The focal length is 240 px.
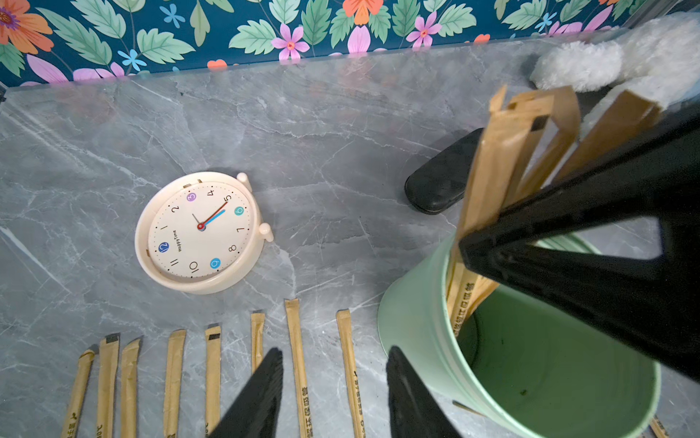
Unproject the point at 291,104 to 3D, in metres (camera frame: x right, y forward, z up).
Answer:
(-0.073, 0.380, 0.167)

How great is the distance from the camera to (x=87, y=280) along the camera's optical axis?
26.6 cm

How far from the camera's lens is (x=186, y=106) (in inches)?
14.66

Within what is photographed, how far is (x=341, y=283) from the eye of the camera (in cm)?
27.6

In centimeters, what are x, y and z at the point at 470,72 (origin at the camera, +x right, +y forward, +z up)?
(23.2, 42.9, 24.2)

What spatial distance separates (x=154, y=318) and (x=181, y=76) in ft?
1.14

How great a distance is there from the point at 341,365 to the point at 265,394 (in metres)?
0.20

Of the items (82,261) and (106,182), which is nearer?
(82,261)

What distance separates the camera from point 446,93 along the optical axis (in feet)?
1.33

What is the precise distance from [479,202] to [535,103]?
3.9 cm

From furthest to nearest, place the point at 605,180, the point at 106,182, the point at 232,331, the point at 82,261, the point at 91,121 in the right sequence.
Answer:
the point at 91,121 → the point at 106,182 → the point at 82,261 → the point at 232,331 → the point at 605,180

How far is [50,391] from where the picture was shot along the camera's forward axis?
8.87 inches

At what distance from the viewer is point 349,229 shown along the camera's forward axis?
30.1 cm

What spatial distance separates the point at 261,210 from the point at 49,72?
41.3 cm

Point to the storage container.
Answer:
(416,322)

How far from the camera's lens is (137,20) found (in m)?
0.35

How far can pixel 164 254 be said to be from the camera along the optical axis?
25.2 centimetres

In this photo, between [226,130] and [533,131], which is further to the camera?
[226,130]
